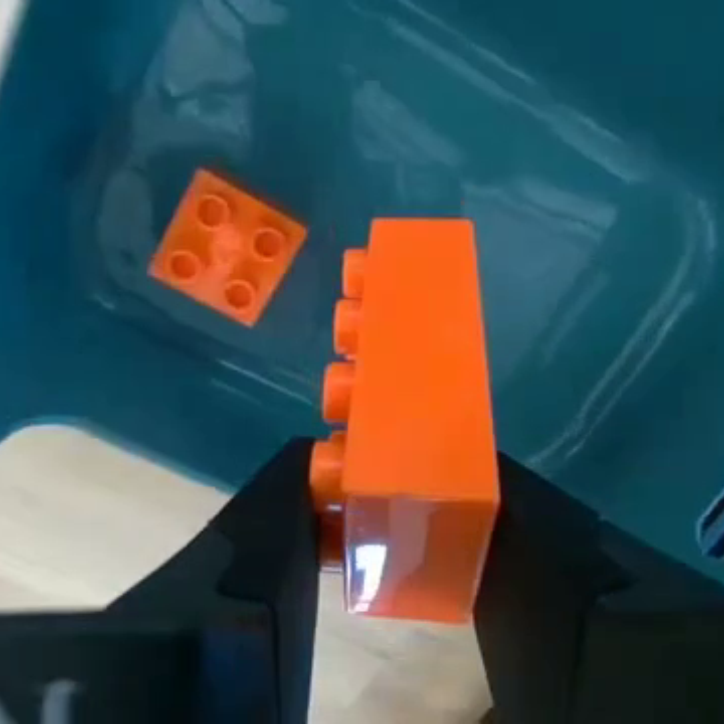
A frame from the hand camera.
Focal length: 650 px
1. How wide is the orange block located at (x=232, y=240) from the gripper's point of view?
3.1 cm
